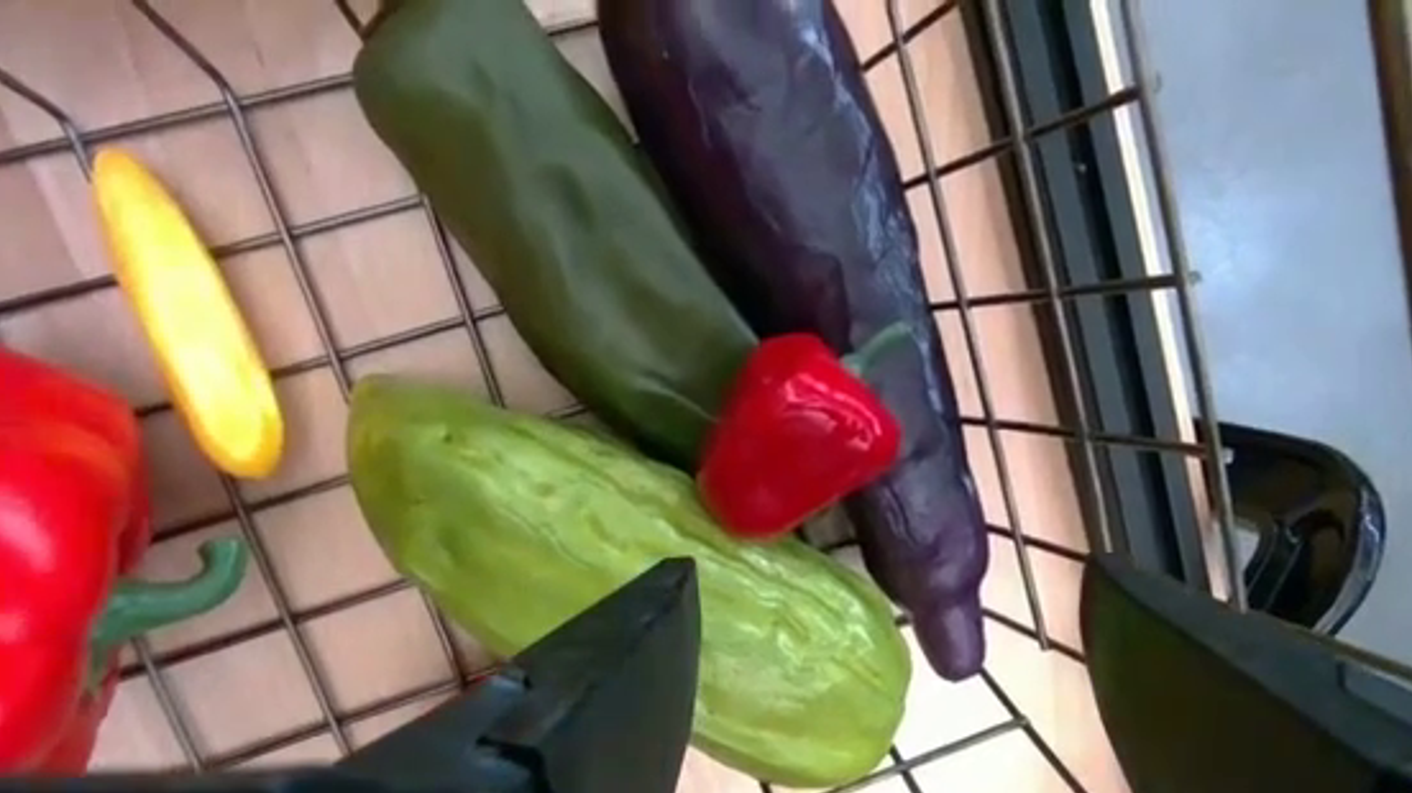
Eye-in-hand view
**Would choosing the yellow chilli at <170, 277> be an error if the request was for whichever of the yellow chilli at <170, 277> and the eggplant at <737, 67> is further left in the image?**
no

**Sweeping your eyes across from the left edge, would the yellow chilli at <170, 277> be seen after or before the midpoint?**
before

